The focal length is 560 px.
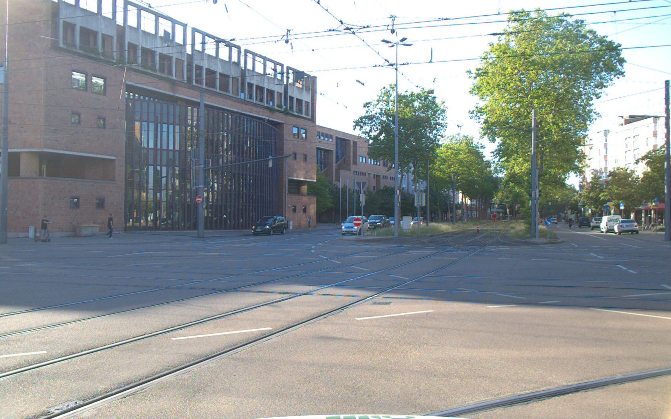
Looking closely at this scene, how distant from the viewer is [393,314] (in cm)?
924

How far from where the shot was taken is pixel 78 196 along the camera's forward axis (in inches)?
1823

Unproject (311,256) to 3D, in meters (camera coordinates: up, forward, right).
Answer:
(-1.99, 23.35, -1.22)

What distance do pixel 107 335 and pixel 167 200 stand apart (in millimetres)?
47218

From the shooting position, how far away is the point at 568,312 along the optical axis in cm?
941

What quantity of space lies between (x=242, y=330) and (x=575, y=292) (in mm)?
7672

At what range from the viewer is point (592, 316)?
9.08 m

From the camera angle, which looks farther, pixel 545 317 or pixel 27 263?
pixel 27 263

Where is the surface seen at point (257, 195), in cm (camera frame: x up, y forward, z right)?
(117, 6216, -925)

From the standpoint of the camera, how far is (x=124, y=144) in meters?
50.4

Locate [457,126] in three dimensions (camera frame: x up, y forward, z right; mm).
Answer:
(3393, 25237, 5201)

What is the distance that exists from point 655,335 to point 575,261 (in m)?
14.5

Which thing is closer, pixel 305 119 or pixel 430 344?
pixel 430 344

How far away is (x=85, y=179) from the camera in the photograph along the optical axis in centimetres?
5038

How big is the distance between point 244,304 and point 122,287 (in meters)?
4.40

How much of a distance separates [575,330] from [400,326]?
96.4 inches

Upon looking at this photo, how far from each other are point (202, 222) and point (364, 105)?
1797 cm

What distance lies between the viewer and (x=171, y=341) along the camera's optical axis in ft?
24.3

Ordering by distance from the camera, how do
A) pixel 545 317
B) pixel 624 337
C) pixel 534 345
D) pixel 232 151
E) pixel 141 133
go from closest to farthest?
pixel 534 345 < pixel 624 337 < pixel 545 317 < pixel 141 133 < pixel 232 151

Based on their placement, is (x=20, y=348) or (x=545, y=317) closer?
(x=20, y=348)

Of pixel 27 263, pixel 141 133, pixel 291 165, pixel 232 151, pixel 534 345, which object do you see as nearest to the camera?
pixel 534 345

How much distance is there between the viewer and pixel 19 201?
145 feet

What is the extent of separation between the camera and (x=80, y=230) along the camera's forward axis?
1795 inches
